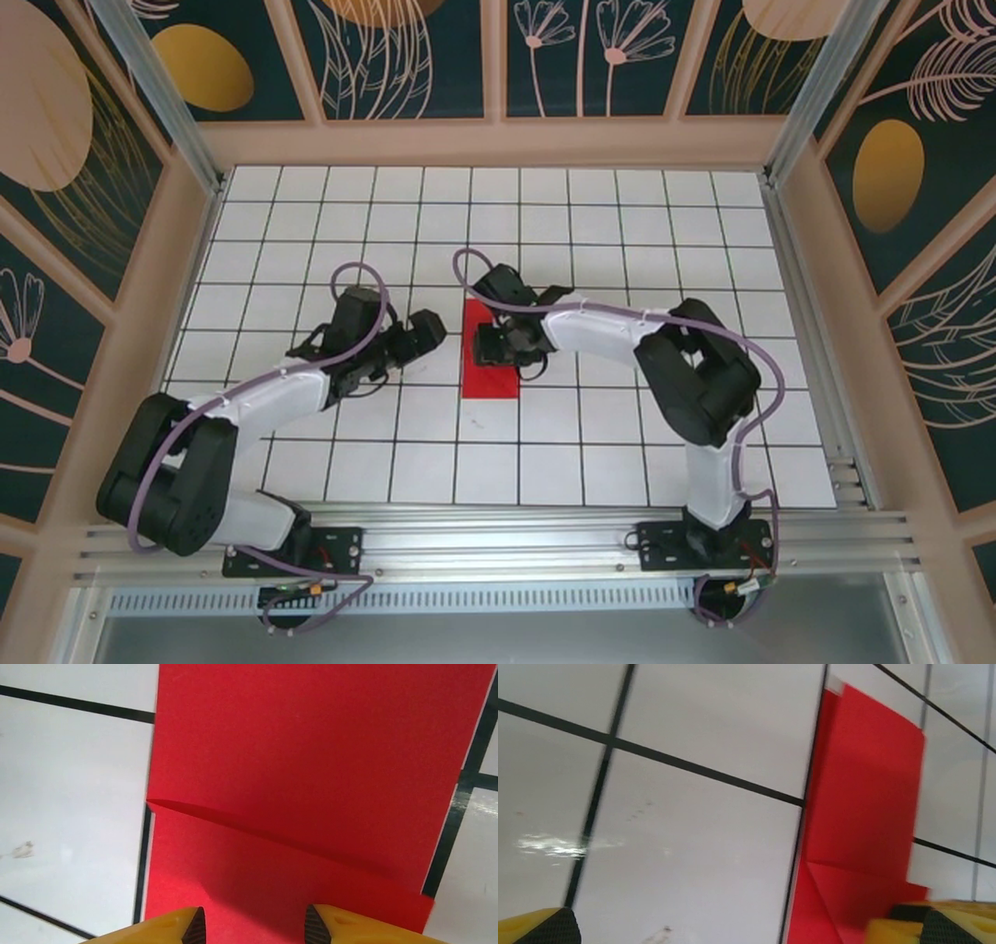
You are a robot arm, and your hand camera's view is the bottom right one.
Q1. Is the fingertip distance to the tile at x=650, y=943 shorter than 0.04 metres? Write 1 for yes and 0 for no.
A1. 0

